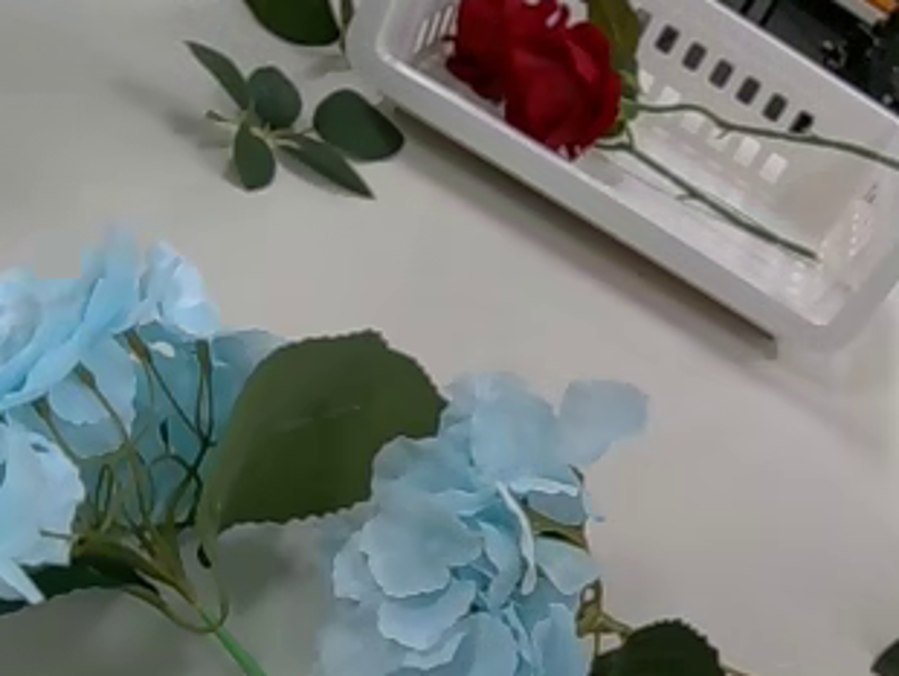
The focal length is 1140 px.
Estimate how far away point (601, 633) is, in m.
0.452
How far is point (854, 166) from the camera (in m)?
0.883
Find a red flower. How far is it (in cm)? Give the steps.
Position in the image: (537, 65)
Endpoints: (459, 13), (616, 118)
Size in the image = √((616 − 459)² + (118 − 13)²) = 189 px
True size ≈ 12.6 cm
Depth = focal length × true size / size in the image = 1140 × 12.6 / 189 = 76.0 cm
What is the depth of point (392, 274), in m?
0.592
